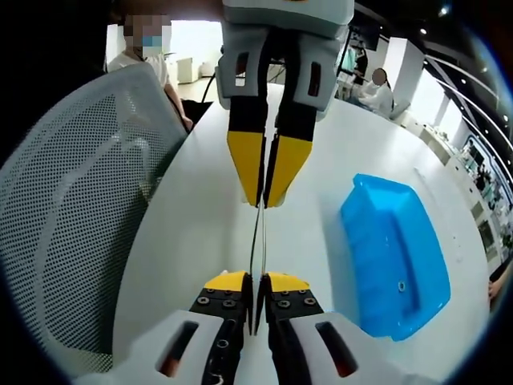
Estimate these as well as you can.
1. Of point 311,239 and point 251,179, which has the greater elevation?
Point 251,179
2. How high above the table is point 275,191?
0.070 m
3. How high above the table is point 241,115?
0.106 m
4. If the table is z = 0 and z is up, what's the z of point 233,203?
0.000 m
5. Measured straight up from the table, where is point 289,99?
0.117 m
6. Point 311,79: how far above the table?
0.132 m
